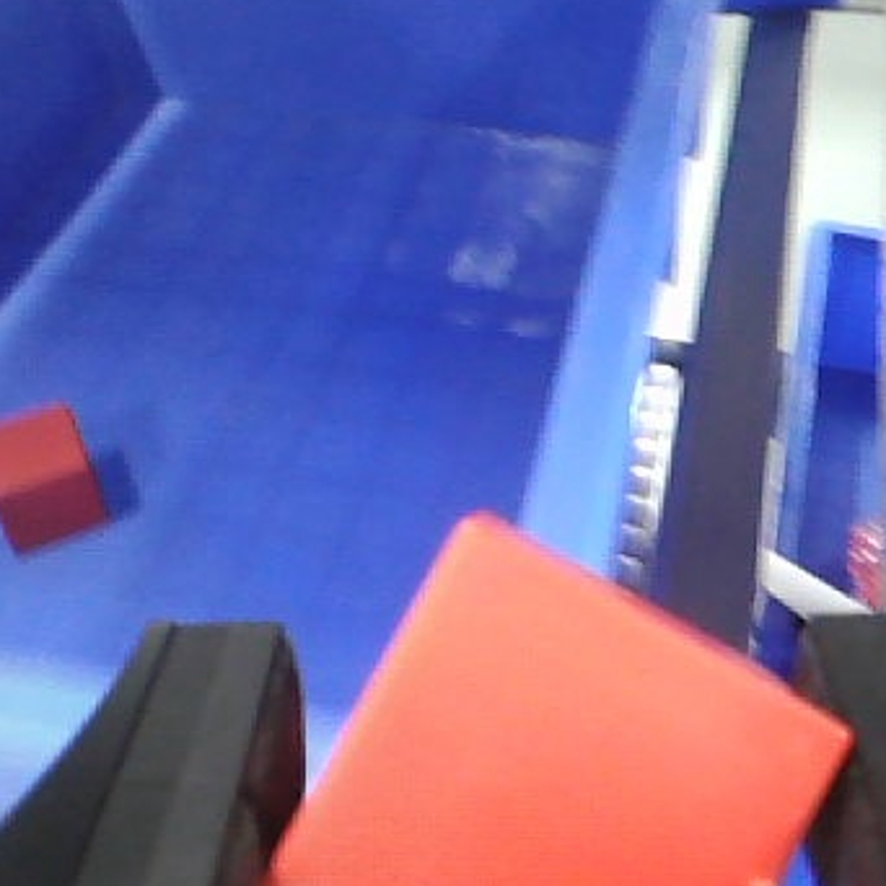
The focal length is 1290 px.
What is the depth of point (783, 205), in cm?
60.6
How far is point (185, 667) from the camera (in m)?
0.104
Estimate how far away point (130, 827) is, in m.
0.086
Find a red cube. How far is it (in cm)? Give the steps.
Location: (34, 462)
Edges: (16, 414), (62, 538)
Apparent size = √((62 − 16)² + (538 − 414)²) = 132 px
Actual size ≈ 4.9 cm
Distance = focal length × actual size ÷ apparent size = 1290 × 4.9 ÷ 132 = 47.9 cm
